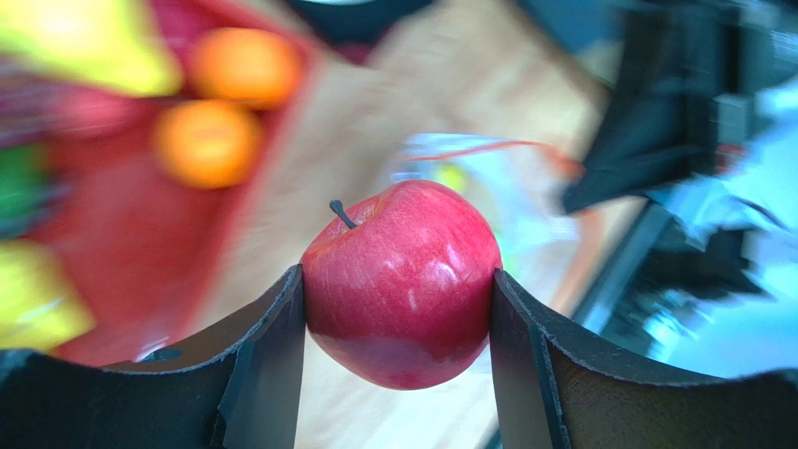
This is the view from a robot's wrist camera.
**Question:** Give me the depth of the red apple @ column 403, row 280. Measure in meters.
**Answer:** 0.120

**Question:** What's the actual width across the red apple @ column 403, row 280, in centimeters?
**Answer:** 6.8

